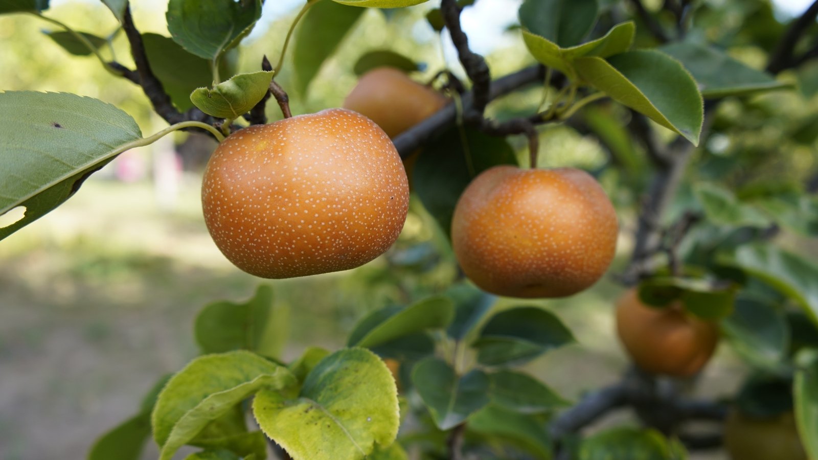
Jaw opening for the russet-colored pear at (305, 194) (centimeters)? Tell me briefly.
Width-wise, the russet-colored pear at (305, 194) comes in at 7.8 cm.
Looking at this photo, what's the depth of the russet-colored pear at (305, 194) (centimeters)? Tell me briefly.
The estimated depth of the russet-colored pear at (305, 194) from the camera is 30.4 cm.
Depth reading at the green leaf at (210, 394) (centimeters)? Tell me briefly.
The depth of the green leaf at (210, 394) is 35.7 cm.
